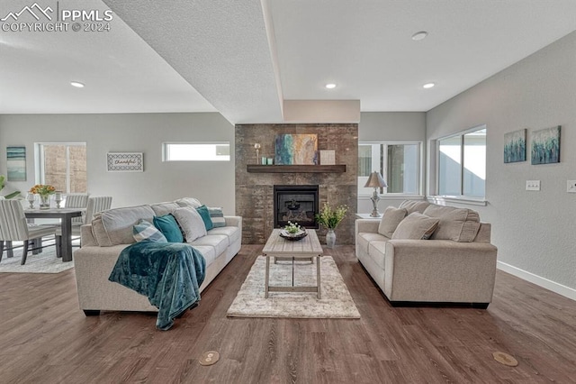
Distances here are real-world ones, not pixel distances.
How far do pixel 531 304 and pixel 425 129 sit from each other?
4251mm

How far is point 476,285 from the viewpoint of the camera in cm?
260

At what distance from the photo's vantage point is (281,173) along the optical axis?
5.52 m

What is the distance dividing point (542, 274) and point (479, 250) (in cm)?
141

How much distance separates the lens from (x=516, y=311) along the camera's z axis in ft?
8.46

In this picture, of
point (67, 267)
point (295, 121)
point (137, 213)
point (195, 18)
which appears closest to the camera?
point (195, 18)

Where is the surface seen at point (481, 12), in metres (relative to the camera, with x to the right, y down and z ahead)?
(1.75, -1.62, 2.49)

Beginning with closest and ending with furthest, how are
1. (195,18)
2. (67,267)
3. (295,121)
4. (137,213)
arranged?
(195,18)
(137,213)
(67,267)
(295,121)

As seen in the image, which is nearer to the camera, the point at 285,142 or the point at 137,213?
the point at 137,213

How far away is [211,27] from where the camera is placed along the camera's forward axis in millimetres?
2074

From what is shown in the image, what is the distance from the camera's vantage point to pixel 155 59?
353 centimetres

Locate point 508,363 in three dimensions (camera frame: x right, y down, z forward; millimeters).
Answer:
(1450, 1129, 1816)

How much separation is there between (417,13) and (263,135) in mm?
3496

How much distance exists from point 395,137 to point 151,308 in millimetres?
5627

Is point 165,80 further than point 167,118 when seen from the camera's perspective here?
No

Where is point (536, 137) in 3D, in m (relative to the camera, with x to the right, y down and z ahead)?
(2.96, -0.65, 3.28)

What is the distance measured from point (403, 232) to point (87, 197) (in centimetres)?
585

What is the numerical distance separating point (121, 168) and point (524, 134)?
730 centimetres

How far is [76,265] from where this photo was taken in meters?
2.47

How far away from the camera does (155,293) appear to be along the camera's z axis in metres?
2.32

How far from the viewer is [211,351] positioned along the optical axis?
195 cm

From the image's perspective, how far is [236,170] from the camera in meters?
5.59

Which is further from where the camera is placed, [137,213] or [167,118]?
[167,118]
